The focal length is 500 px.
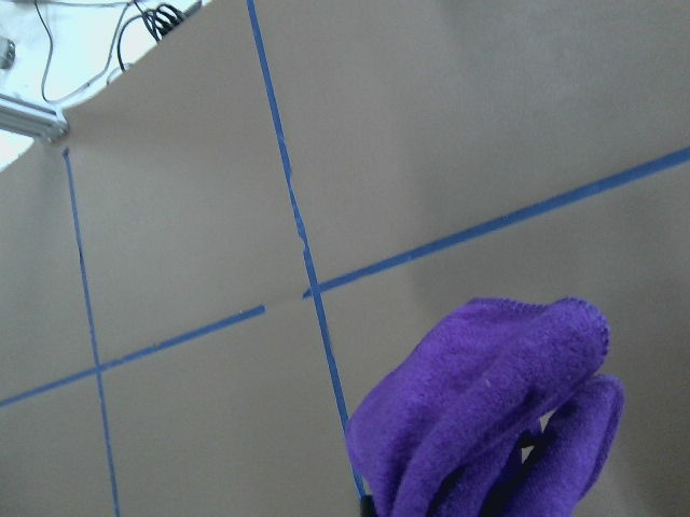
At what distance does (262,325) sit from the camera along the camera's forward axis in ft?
1.86

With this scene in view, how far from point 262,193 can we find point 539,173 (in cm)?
30.4

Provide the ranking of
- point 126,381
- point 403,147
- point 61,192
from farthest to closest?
point 61,192
point 126,381
point 403,147

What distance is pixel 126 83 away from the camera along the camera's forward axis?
723mm

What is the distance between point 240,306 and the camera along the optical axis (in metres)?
0.58

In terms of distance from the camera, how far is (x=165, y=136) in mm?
671

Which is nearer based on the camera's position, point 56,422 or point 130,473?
point 130,473

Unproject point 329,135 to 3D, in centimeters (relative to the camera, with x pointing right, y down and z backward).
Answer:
(-1.8, -13.1, -53.6)

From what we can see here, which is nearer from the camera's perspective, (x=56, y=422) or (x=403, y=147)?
(x=403, y=147)

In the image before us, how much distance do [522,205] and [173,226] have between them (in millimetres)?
439

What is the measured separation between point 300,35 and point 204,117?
165 millimetres

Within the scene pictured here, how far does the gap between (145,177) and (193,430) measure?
344 millimetres

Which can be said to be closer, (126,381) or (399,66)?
(399,66)

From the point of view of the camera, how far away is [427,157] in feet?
1.56

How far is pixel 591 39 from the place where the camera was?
410 millimetres

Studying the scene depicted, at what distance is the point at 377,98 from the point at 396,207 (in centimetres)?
11.6

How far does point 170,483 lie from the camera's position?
0.62m

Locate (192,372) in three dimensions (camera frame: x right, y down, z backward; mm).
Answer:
(-191, 143, -618)

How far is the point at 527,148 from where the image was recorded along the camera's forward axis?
0.43 metres

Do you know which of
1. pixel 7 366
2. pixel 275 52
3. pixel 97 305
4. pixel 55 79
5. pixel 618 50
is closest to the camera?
pixel 618 50

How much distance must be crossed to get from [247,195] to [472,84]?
0.923 ft

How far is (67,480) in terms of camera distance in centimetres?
73.3

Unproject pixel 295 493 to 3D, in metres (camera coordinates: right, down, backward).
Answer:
(-0.053, 0.251, -0.528)
